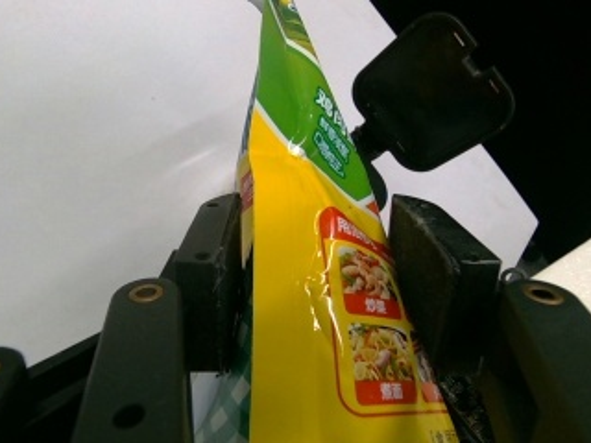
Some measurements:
[request] Point to the yellow-green packet, then give the depth in meters.
[reply] column 320, row 305, 0.079 meters
[request] In terms of distance from the camera, does pixel column 176, row 309 exceed pixel column 418, row 224?
[reply] no
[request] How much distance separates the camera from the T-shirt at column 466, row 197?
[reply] I can't find the T-shirt in this picture.
